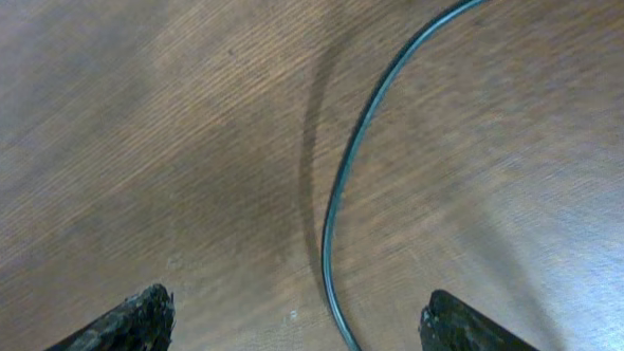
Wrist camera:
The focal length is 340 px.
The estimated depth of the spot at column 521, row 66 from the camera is sixteen centimetres.
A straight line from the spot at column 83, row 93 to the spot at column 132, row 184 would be six centimetres long.
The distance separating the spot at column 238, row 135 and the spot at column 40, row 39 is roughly fifteen centimetres.
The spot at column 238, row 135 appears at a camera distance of eighteen centimetres.
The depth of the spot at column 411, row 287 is sixteen centimetres.
